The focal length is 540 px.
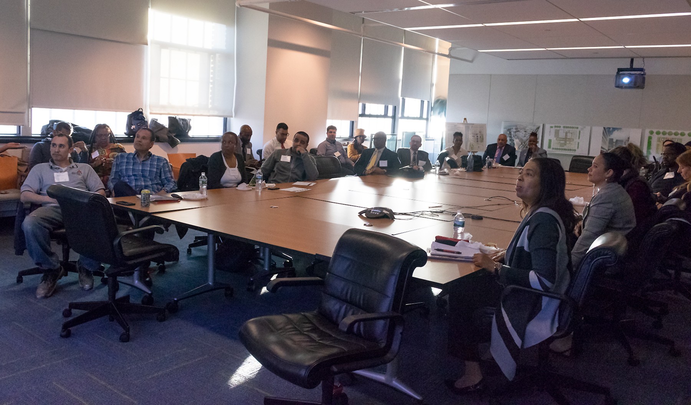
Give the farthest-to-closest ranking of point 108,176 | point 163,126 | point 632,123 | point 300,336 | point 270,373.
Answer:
point 632,123 → point 163,126 → point 108,176 → point 270,373 → point 300,336

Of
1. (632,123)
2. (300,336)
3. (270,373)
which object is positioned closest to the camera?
(300,336)

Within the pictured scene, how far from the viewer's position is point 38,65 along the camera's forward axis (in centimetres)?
635

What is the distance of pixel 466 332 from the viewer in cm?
254

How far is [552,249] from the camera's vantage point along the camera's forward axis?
7.61 feet

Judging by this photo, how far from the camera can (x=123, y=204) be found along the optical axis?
3766 mm

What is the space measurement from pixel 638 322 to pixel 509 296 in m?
2.22

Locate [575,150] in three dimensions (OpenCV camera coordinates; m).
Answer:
(5.48, -1.24, 12.83)

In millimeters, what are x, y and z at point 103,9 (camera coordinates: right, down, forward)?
(-3076, -2454, 6840)

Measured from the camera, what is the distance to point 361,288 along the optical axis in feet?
7.56

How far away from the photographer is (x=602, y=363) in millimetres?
3207

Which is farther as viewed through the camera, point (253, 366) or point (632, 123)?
point (632, 123)

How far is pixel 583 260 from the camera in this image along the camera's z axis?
235 cm

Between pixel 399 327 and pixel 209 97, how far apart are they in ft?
23.1

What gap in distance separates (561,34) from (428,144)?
5.34 meters

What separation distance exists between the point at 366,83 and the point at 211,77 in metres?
3.70

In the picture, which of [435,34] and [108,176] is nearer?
[108,176]

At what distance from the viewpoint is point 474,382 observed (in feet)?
8.78

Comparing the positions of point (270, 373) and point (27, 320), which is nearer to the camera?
point (270, 373)

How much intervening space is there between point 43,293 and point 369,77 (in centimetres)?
849

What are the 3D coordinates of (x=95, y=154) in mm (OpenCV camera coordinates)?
(-2630, -509, 5668)

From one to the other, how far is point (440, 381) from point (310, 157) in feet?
11.8

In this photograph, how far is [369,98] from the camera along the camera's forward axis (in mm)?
11266
